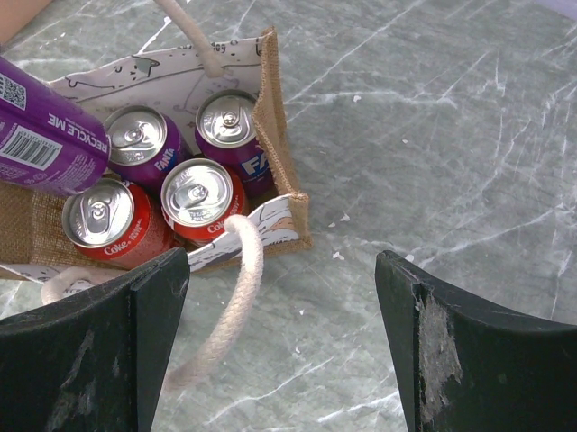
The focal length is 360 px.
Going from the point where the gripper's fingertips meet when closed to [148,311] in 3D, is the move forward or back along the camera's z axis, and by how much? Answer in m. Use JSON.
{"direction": "back", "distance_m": 0.044}

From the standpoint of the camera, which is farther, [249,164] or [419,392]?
[249,164]

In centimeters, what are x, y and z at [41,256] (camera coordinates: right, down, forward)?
(-17.7, 3.0, 24.5)

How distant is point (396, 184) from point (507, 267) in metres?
0.142

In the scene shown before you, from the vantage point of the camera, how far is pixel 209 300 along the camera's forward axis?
1.166 feet

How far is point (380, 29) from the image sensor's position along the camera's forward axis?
44.5cm

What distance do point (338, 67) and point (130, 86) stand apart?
25.4cm

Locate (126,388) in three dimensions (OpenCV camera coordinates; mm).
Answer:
(-45, 46, 93)

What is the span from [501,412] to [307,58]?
17.00 inches

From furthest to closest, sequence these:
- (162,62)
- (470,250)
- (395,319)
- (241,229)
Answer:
(470,250) > (162,62) > (241,229) > (395,319)

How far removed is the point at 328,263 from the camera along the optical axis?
1.198ft

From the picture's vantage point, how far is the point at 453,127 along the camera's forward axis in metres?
0.407

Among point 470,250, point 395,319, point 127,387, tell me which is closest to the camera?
point 127,387

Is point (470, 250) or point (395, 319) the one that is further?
point (470, 250)

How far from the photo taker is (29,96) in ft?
0.651

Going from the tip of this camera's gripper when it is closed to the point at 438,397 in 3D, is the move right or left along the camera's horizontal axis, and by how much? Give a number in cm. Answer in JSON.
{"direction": "right", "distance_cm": 4.0}

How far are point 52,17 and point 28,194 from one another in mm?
348

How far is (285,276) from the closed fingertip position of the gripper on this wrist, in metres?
0.217

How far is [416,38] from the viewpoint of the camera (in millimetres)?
441

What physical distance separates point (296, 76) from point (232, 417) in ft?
1.228

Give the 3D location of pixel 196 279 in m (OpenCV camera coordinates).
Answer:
(-0.101, 0.067, 0.361)

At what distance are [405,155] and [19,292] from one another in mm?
433

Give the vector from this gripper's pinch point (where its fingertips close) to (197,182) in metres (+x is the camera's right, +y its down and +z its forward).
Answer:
(-0.070, -0.040, 0.118)

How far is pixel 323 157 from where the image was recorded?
1.304ft

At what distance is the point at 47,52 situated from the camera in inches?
17.29

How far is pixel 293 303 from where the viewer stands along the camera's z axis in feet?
1.162

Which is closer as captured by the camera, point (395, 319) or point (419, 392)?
point (419, 392)
